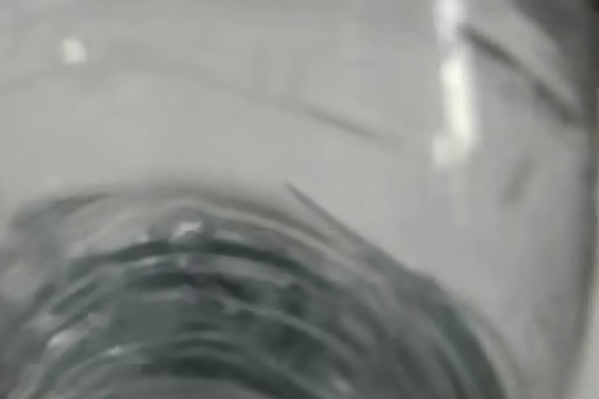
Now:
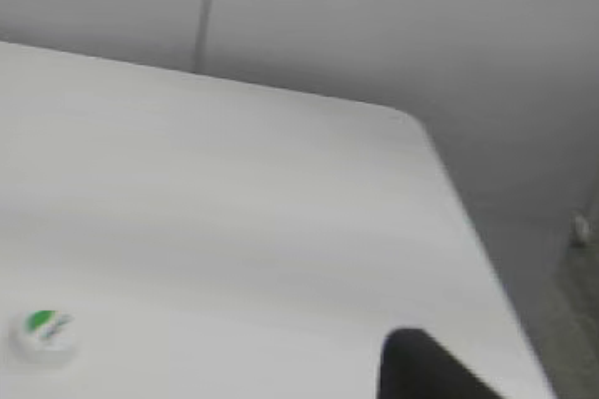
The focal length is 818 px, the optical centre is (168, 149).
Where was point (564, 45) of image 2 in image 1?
out of view
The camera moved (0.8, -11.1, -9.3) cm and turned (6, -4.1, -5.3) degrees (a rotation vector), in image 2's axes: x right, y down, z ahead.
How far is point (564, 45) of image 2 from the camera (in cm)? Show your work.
In image 1: out of view, so can't triangulate
Estimated depth: about 73.5 cm
